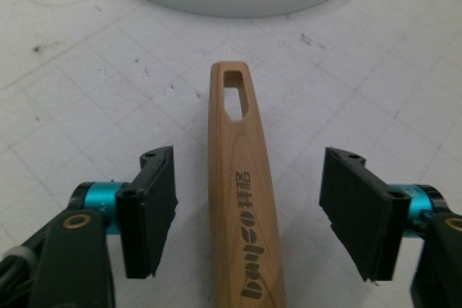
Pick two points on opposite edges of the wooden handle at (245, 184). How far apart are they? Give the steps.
True size ≈ 2.2 cm
Edges: (210, 187), (271, 183)
Size in pixels = √((271 - 210)² + (187 - 183)²) = 61 px
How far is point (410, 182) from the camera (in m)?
0.125
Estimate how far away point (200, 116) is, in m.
0.134
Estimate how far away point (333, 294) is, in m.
0.104
